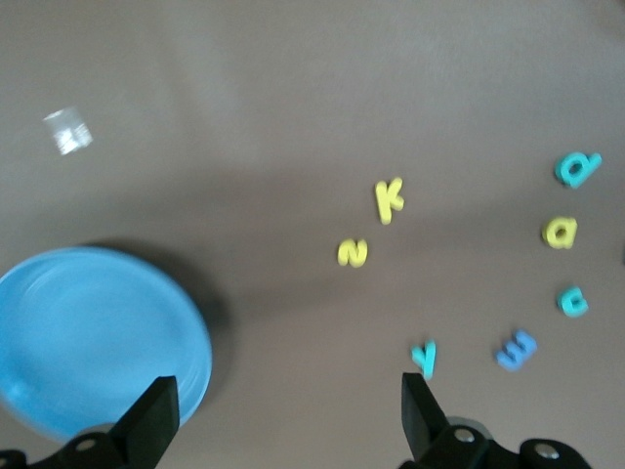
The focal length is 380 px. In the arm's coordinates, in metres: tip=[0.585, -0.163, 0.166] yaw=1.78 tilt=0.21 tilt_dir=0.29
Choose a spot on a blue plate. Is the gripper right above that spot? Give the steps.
Blue plate: pixel (96, 322)
Where the gripper would land: (300, 249)
Offset right in the picture: about -0.188 m
Offset up in the picture: about -0.064 m
Picture right, in the arm's axes = (cos(yaw), sin(yaw)) = (cos(1.78), sin(1.78)) = (-0.208, 0.978)
Picture up, in the arm's axes = (-sin(yaw), cos(yaw)) = (-0.978, -0.208)
Move = offset right * picture right + offset up * picture up = -0.188 * (-0.208, 0.978) + (-0.064) * (-0.978, -0.208) = (0.102, -0.171) m
Goal = tip + move = (0.585, -0.163) + (0.102, -0.171) = (0.687, -0.334) m
Length of the move = sqrt(0.102^2 + (-0.171)^2) = 0.199 m
Lined up (within 0.02 m)? 0.199 >= 0.02, so no
